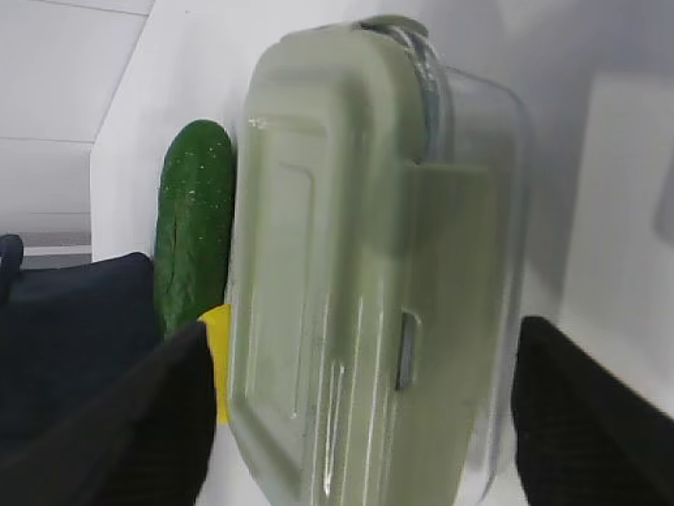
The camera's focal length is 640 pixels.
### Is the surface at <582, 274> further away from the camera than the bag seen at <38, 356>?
No

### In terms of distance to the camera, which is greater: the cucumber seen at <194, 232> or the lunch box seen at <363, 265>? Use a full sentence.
For the cucumber seen at <194, 232> versus the lunch box seen at <363, 265>, the deeper object is the cucumber.

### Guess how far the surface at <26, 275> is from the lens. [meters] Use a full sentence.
The image puts the surface at <26, 275> at a depth of 0.535 meters.

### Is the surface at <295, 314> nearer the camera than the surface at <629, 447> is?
No

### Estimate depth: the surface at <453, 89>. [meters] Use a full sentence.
The estimated depth of the surface at <453, 89> from the camera is 0.144 meters.

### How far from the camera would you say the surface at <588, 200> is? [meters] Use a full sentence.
The image puts the surface at <588, 200> at a depth of 0.159 meters.

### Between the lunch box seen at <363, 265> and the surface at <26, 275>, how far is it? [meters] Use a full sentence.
Taking depth into account, the surface at <26, 275> and the lunch box seen at <363, 265> are 0.467 meters apart.

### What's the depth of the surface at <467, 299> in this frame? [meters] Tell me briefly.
The depth of the surface at <467, 299> is 0.149 meters.

